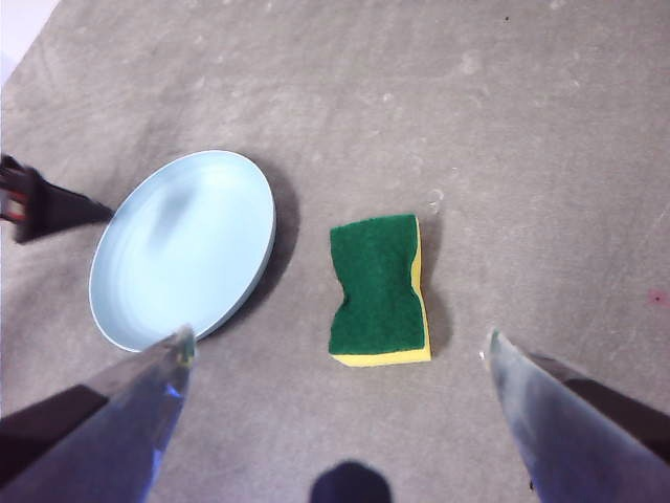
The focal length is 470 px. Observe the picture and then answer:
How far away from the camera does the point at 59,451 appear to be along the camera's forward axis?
73 mm

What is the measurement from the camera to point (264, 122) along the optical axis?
0.493 m

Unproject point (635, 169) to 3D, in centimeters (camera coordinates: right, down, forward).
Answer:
(19.9, -5.5, 32.2)

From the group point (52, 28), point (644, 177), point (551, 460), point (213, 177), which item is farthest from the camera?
point (52, 28)

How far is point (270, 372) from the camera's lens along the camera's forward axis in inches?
14.47

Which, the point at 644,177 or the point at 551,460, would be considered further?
the point at 644,177

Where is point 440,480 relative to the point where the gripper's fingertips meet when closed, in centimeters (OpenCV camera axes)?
(5.9, 11.5, 15.7)

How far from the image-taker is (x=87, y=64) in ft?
2.284

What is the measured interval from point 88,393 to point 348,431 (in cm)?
25.9

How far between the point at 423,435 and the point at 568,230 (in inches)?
6.64

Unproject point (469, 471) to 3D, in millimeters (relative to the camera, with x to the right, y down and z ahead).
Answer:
(76, 134, 287)

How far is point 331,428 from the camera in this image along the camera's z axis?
331 millimetres

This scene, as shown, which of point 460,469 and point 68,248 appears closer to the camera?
point 460,469

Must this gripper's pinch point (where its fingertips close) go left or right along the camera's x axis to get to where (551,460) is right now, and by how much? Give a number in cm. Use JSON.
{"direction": "right", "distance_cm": 4.3}

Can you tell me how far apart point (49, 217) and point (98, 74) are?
0.353 m

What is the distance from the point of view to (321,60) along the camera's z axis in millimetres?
499

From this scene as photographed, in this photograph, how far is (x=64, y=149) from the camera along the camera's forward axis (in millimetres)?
622

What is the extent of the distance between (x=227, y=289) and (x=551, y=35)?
34.8 centimetres

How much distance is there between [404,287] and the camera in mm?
323

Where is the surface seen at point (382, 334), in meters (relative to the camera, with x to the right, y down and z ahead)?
(0.026, 0.055, 0.309)

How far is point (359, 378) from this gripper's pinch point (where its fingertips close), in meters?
0.215

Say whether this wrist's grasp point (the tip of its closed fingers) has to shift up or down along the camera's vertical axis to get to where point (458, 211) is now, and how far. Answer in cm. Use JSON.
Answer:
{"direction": "up", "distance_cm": 5.6}

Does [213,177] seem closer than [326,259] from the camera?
No

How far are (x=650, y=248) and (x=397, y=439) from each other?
202 mm

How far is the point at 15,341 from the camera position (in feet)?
1.635

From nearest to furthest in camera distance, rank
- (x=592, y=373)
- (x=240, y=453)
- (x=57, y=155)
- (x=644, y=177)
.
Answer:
(x=592, y=373) < (x=644, y=177) < (x=240, y=453) < (x=57, y=155)

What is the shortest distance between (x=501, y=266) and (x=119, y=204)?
41.3cm
